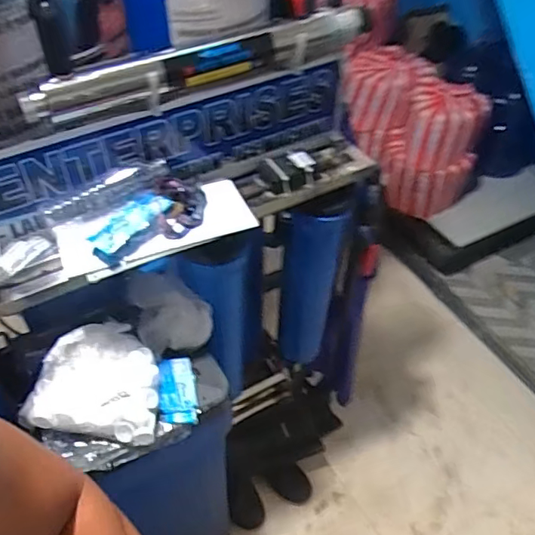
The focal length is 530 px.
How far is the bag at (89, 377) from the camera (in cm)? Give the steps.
Opposite edges: (20, 411), (157, 411)
Actual size ~ 23.4 cm
Size in pixels = 157 - 20 = 137 px
Depth = focal length * actual size / size in pixels = 530 * 23.4 / 137 = 90.5 cm
